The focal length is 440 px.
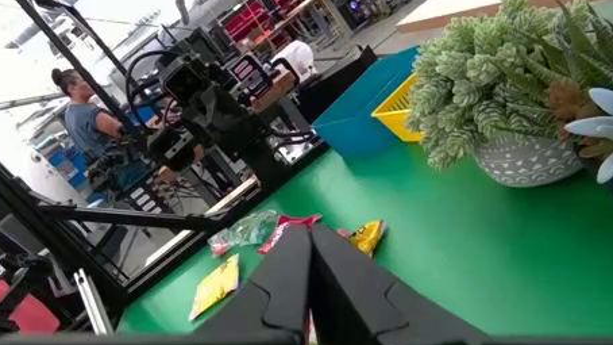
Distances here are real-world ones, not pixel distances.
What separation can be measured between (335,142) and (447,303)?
1.193 ft

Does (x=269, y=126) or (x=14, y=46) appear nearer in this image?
(x=269, y=126)

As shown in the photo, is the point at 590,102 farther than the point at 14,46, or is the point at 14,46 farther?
the point at 14,46

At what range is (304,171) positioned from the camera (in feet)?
2.469

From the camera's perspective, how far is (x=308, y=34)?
438.2 centimetres

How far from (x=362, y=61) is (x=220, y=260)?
6.817ft

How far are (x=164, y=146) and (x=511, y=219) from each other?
0.433 meters

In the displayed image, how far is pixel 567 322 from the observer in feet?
0.852

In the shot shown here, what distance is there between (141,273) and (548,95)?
731 millimetres

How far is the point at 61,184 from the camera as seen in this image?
3.707 metres

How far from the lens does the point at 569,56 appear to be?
272 mm

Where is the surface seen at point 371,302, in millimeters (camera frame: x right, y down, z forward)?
(10, 20, 68)

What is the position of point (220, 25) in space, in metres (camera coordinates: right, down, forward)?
(-0.825, -1.407, 4.158)

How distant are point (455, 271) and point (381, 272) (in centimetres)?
29.3

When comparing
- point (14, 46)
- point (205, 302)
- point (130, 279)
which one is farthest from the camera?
point (14, 46)

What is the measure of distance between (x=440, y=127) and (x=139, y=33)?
415.3 cm

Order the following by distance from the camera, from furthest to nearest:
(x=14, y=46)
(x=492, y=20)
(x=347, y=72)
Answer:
(x=14, y=46)
(x=347, y=72)
(x=492, y=20)

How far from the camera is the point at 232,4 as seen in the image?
13.630ft

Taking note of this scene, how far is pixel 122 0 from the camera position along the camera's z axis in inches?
150.64

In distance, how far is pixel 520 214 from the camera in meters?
0.354

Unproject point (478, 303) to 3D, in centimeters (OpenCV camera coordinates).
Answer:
(11.6, 8.9, 30.8)

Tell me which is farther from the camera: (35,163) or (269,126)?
(35,163)

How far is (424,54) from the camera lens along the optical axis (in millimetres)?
368
